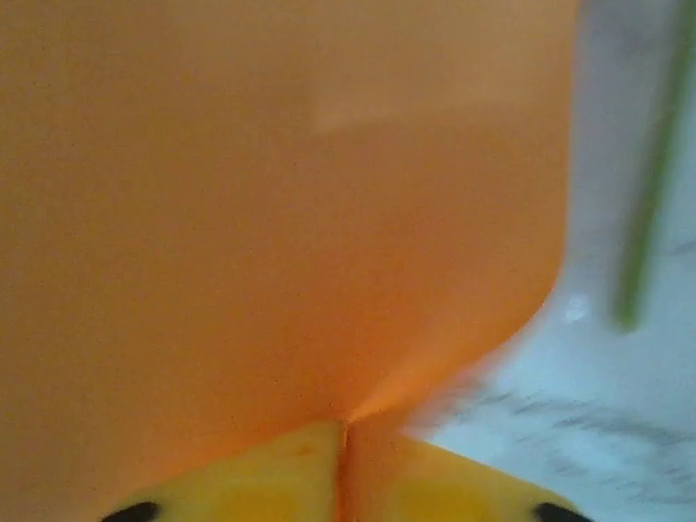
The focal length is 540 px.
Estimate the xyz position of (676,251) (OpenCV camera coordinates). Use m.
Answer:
(0.080, -0.002, 0.132)

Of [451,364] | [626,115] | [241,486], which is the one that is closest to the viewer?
[241,486]

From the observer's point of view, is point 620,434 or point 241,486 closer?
point 241,486

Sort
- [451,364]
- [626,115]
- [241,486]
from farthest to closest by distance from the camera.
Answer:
[451,364] > [626,115] > [241,486]

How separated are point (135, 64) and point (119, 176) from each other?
1.08 inches

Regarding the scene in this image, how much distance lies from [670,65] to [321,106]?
0.079 m

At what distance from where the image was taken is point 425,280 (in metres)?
0.137

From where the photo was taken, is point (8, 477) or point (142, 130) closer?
point (142, 130)

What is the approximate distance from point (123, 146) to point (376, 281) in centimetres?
7.1

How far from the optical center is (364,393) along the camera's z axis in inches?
5.79

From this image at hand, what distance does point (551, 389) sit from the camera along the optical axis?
0.474 ft

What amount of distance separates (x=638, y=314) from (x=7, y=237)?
0.534ft

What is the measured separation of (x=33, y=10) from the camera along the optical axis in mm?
123

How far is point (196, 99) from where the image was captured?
5.00 inches

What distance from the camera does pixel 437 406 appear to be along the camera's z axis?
0.148 m

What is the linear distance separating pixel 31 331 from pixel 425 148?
11.5 centimetres

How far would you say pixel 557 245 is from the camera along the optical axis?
5.23 inches

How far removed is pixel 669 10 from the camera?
116 millimetres

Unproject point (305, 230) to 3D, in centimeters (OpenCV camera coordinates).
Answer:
(-1.1, -0.8, 13.5)

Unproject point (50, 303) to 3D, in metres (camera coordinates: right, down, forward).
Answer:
(-0.079, 0.011, 0.143)

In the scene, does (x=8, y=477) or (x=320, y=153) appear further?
(x=8, y=477)

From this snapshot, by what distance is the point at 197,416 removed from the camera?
5.92 inches

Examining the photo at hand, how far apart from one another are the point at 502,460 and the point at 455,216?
71 millimetres
